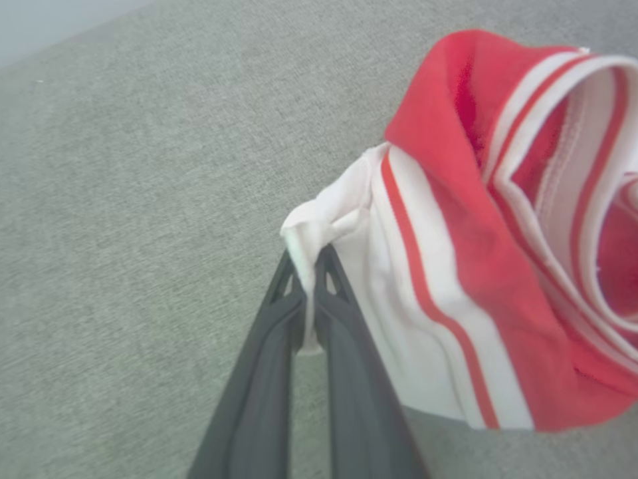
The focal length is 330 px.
More than 500 millimeters between the camera and the spot at pixel (167, 68)? Write 1 for yes and 0 for no. Answer: 0
More than 270 millimeters between the camera and the spot at pixel (575, 438)? Write 1 for yes and 0 for no. Answer: 0
More than 300 millimeters between the camera and the spot at pixel (217, 293)? Write 1 for yes and 0 for no. Answer: 0
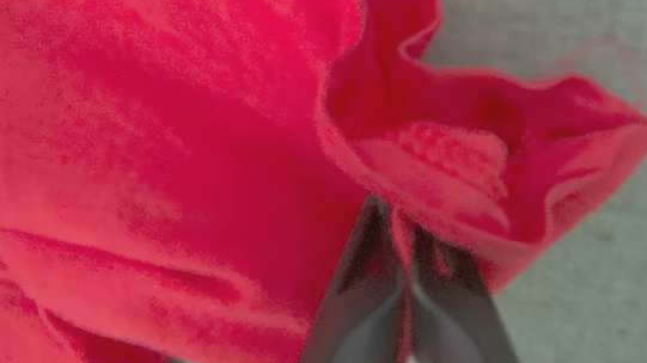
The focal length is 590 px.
More than 180 millimeters between the camera and the spot at pixel (594, 250)? Write 1 for yes and 0 for no. Answer: 0
More than 300 millimeters between the camera and the spot at pixel (572, 287)? Write 1 for yes and 0 for no. Answer: 0
More than 200 millimeters between the camera and the spot at pixel (520, 161)? Write 1 for yes and 0 for no. Answer: 0
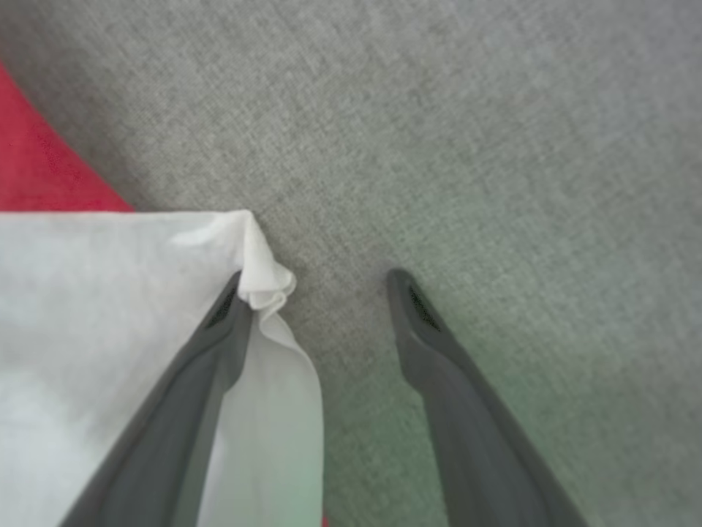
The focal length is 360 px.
More than 38 millimeters between the camera and the spot at pixel (309, 364)? Write 1 for yes and 0 for no. Answer: 1
More than 40 millimeters between the camera and the spot at pixel (187, 134)? Write 1 for yes and 0 for no. Answer: 1
More than 50 millimeters between the camera and the spot at pixel (442, 217)? Write 1 for yes and 0 for no. Answer: 1
